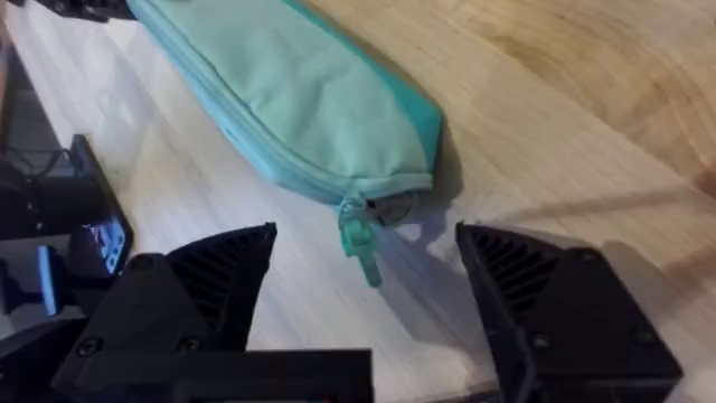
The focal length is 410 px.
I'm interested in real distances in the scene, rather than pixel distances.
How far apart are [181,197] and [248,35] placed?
9.54 inches

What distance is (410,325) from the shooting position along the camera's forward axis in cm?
24.8

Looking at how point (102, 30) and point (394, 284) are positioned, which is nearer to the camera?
point (394, 284)

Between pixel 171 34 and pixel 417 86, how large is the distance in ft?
0.448

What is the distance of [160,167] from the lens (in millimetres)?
431

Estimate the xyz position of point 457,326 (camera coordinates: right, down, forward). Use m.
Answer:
(0.053, 0.073, 0.229)

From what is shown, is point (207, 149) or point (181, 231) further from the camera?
point (181, 231)

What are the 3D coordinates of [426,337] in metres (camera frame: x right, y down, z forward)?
(0.038, 0.084, 0.241)

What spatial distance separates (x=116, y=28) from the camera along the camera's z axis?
18.90 inches

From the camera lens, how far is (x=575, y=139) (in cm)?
18.8

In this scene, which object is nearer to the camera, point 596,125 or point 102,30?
point 596,125

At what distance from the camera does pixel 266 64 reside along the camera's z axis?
0.205 m

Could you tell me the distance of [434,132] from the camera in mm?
219

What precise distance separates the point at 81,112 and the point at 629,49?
2.100ft

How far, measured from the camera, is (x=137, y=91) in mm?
457

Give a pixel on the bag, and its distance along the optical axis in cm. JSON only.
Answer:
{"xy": [298, 91], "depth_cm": 19.8}

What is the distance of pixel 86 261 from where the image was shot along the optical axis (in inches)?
64.90

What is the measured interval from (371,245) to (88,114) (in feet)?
1.725
